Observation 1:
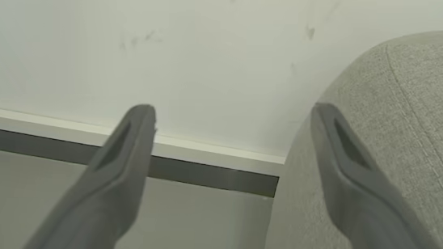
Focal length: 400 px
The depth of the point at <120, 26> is 0.431 meters.
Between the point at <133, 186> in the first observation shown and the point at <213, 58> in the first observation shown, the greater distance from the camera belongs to the point at <213, 58> in the first observation shown.
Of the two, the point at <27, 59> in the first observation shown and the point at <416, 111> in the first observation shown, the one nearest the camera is the point at <416, 111> in the first observation shown.
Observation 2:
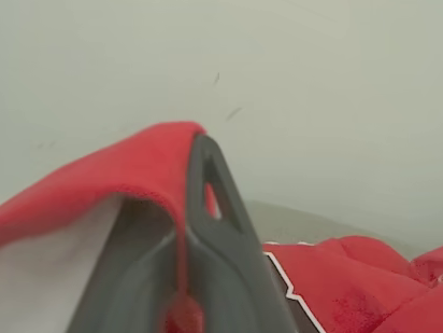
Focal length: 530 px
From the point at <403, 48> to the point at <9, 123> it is 0.489 meters.
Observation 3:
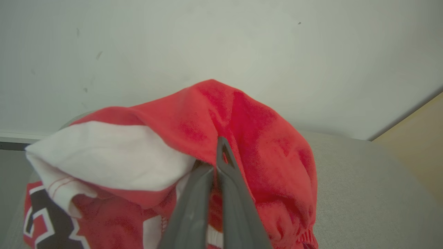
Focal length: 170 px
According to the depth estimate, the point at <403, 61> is 0.392 meters from the camera.
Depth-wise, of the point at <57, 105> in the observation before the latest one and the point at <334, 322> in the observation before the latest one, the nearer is the point at <334, 322> in the observation before the latest one.
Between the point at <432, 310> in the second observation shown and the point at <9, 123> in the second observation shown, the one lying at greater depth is the point at <9, 123> in the second observation shown.
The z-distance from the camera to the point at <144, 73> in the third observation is 0.343 meters.
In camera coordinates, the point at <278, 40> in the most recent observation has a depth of 0.327 meters.
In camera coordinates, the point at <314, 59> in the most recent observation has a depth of 0.367 meters.
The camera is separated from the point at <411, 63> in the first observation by 0.222 meters.
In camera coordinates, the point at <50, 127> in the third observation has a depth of 0.404 meters.
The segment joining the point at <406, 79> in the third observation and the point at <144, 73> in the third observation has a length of 0.693 meters.
